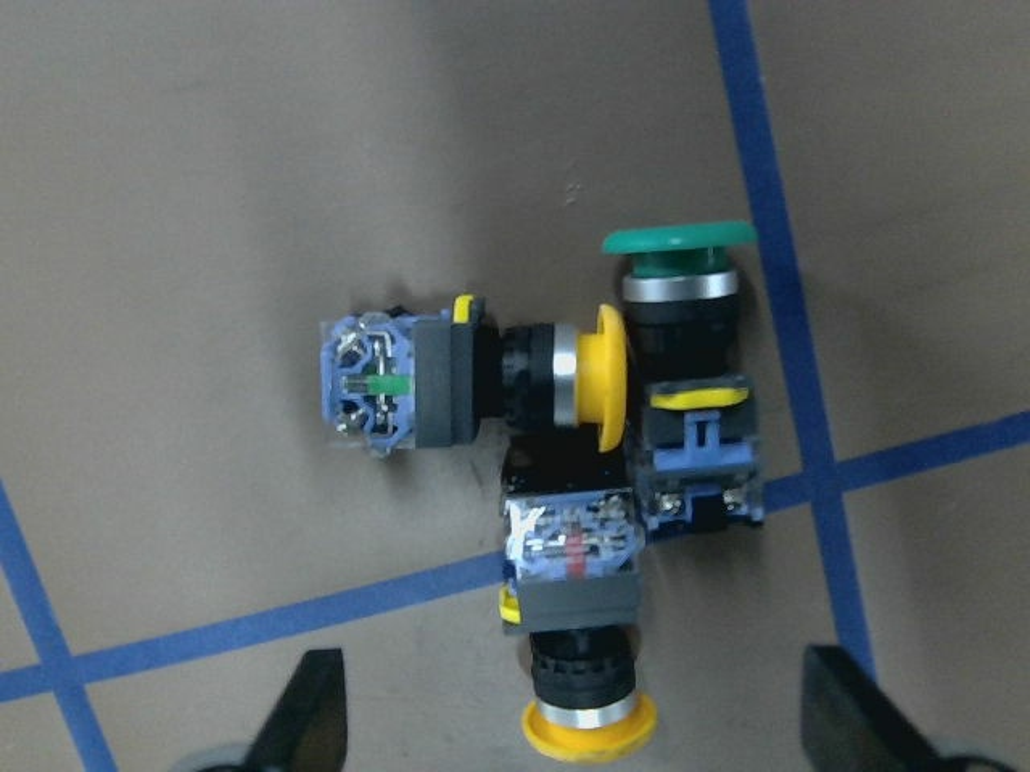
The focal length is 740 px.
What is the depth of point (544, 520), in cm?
19.6
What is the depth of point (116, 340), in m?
0.213
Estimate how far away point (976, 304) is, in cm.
21.7
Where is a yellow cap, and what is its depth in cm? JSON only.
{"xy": [581, 747], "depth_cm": 20.3}
